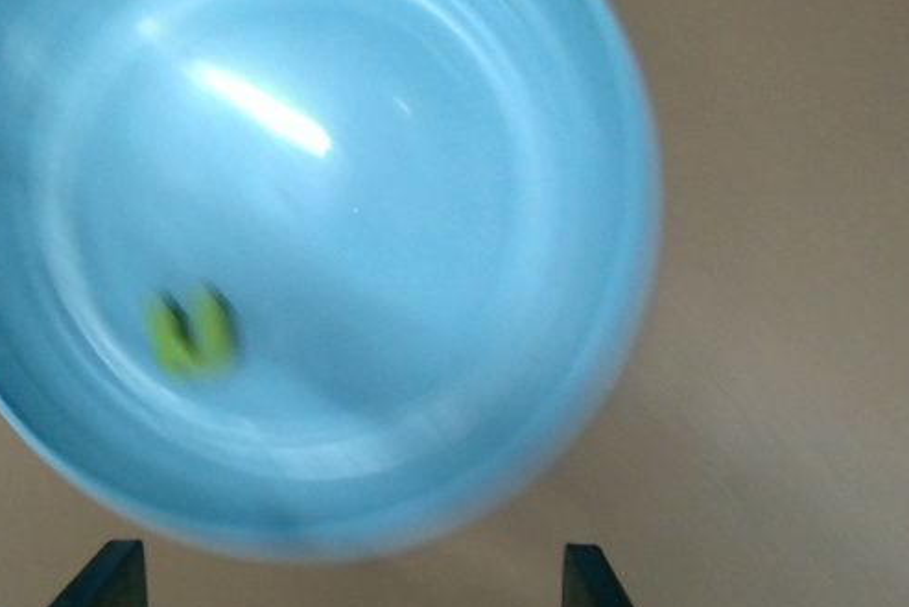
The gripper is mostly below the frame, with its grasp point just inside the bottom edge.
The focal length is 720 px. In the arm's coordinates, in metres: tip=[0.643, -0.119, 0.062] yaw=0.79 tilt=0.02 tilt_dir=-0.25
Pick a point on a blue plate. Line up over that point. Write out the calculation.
Blue plate: pixel (412, 106)
Going straight down, the gripper lands at: (362, 505)
Error right in the picture: about 0.017 m
Error up in the picture: about 0.118 m
Picture right, in the arm's axes = (cos(yaw), sin(yaw)) = (cos(0.79), sin(0.79)) = (0.704, 0.710)
Picture up, in the arm's axes = (-sin(yaw), cos(yaw)) = (-0.710, 0.704)
Move = error right * picture right + error up * picture up = 0.017 * (0.704, 0.710) + 0.118 * (-0.710, 0.704) = (-0.072, 0.095) m
New position = tip + move = (0.643, -0.119) + (-0.072, 0.095) = (0.571, -0.024) m
Distance to move = sqrt((-0.072)^2 + 0.095^2) = 0.119 m
Lined up before moving (within 0.02 m)? 0.119 >= 0.02, so no
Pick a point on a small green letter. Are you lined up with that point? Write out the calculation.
Small green letter: pixel (192, 331)
Going straight down, the gripper lands at: (362, 505)
Error right in the picture: about -0.051 m
Error up in the picture: about 0.052 m
Picture right, in the arm's axes = (cos(yaw), sin(yaw)) = (cos(0.79), sin(0.79)) = (0.704, 0.710)
Picture up, in the arm's axes = (-sin(yaw), cos(yaw)) = (-0.710, 0.704)
Move = error right * picture right + error up * picture up = -0.051 * (0.704, 0.710) + 0.052 * (-0.710, 0.704) = (-0.073, 0.000) m
New position = tip + move = (0.643, -0.119) + (-0.073, 0.000) = (0.570, -0.119) m
Distance to move = sqrt((-0.073)^2 + 0.000^2) = 0.073 m
Lined up (within 0.02 m)? 0.073 >= 0.02, so no
